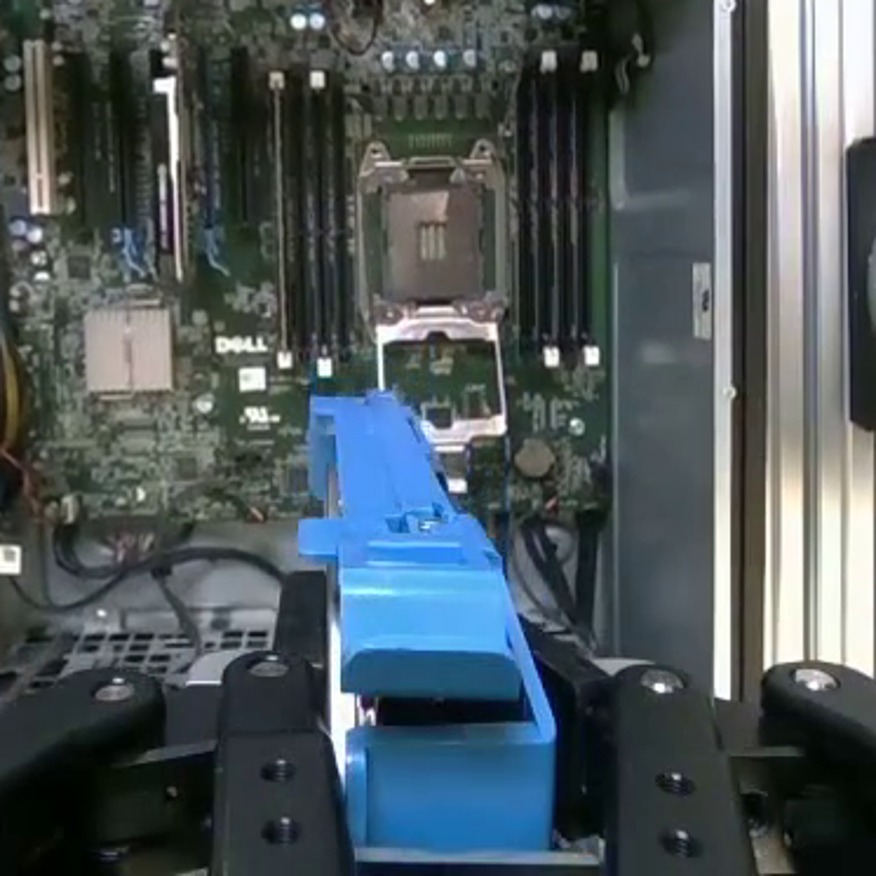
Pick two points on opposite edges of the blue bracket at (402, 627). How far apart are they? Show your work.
True size ≈ 2.2 cm
Opposite edges: (340, 639), (513, 608)
Apparent size = √((513 - 340)² + (639 - 608)²) = 176 px
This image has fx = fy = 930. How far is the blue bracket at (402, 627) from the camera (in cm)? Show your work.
Depth = focal length · true size / apparent size = 930 · 2.2 / 176 = 11.6 cm
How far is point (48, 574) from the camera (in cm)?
50.7
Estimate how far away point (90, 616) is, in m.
0.509
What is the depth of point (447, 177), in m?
0.484
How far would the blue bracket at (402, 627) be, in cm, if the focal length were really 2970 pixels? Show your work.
Depth = focal length · true size / apparent size = 2970 · 2.2 / 176 = 37.1 cm
